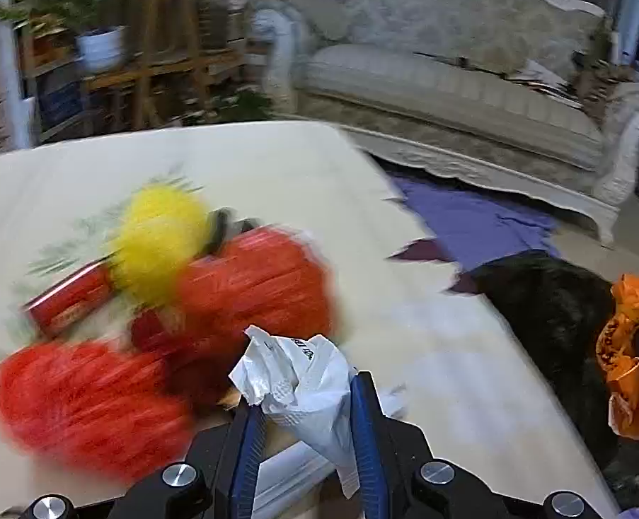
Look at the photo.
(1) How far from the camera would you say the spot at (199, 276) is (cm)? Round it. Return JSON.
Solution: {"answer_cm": 19}
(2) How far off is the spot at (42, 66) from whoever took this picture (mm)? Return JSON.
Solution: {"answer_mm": 1135}
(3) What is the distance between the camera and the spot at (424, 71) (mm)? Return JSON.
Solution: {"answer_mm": 1547}
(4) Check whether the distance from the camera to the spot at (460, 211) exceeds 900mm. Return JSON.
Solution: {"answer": true}
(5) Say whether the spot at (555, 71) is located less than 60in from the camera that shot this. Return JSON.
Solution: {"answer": false}
